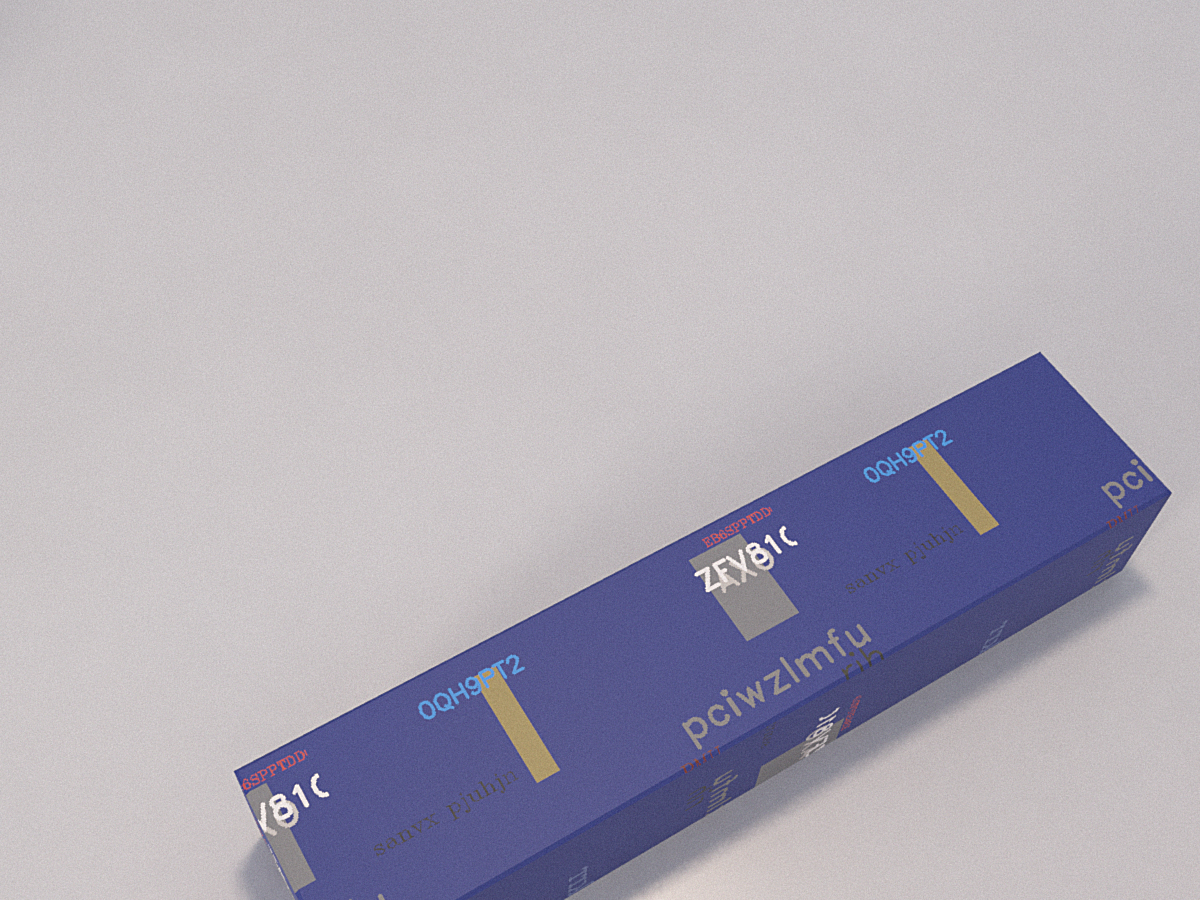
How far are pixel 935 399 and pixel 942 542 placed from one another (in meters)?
0.07

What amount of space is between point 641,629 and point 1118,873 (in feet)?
0.36

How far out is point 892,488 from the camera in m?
0.32

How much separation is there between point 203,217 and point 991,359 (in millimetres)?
205

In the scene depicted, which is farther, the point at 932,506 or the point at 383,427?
the point at 383,427

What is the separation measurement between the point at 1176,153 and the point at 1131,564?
0.14 meters

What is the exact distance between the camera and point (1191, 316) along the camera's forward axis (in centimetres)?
39.6

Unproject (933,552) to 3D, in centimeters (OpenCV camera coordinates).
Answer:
(6.8, 2.1, 31.4)

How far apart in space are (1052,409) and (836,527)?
58mm

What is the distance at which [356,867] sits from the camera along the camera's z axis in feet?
0.90

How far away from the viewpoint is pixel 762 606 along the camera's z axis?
30.6 centimetres

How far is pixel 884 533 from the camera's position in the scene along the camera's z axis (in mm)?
316

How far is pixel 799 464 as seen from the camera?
367 mm

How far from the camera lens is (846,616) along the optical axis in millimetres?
306

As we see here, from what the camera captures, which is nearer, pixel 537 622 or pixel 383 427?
pixel 537 622

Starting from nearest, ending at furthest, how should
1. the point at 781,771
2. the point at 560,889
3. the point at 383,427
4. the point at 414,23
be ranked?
the point at 560,889, the point at 781,771, the point at 383,427, the point at 414,23

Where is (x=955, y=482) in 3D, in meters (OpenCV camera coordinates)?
(0.074, 0.007, 0.324)

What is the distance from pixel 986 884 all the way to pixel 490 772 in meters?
0.11

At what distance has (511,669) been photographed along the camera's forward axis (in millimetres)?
297

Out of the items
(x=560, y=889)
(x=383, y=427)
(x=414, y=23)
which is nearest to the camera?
(x=560, y=889)

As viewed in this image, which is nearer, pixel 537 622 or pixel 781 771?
pixel 537 622

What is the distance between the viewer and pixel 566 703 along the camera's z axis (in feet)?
0.96

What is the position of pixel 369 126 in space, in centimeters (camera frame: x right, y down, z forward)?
(-6.3, -8.8, 42.4)
